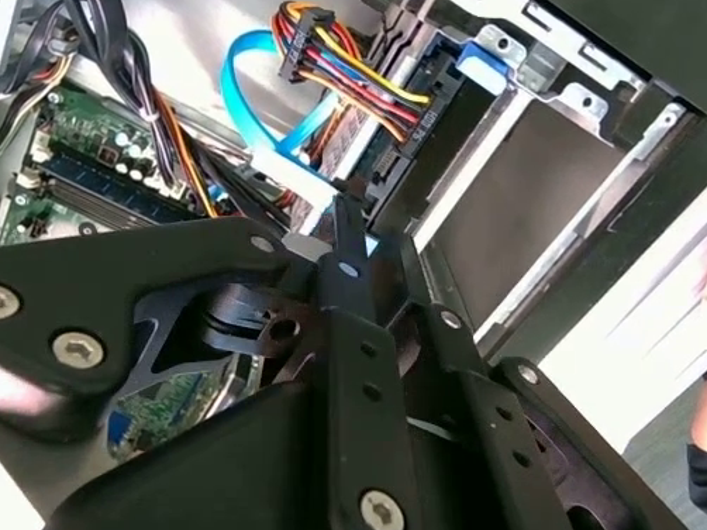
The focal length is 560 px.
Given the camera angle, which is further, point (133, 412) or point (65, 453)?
point (133, 412)

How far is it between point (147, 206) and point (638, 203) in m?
0.259

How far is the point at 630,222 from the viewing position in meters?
0.194

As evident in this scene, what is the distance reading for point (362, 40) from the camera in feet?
0.972

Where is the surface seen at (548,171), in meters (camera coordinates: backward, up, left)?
(-0.269, 0.044, -0.092)

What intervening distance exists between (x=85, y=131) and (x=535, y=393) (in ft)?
1.014

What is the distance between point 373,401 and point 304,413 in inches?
0.43

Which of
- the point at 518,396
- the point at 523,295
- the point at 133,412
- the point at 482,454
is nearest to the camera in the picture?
the point at 482,454

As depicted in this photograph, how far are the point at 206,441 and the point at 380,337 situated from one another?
0.037m

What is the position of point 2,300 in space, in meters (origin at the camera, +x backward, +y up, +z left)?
(-0.069, -0.005, 0.045)

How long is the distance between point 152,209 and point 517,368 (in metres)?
0.267

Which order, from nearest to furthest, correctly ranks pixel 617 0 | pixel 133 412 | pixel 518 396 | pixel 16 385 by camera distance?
pixel 16 385 < pixel 518 396 < pixel 617 0 < pixel 133 412

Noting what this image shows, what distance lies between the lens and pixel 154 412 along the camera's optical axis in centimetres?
43.2

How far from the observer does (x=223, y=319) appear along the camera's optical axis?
4.23 inches

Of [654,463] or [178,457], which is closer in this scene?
[178,457]

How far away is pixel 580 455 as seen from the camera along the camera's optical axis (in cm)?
10.3

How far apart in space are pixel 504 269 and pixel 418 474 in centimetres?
19.8

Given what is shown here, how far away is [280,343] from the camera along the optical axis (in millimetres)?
114

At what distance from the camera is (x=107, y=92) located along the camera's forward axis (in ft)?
1.064

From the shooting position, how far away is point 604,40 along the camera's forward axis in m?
0.168

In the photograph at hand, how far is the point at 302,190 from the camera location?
0.539 ft

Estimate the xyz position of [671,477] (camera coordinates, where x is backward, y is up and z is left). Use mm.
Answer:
(-1747, -658, -984)

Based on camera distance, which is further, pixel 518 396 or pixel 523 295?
pixel 523 295
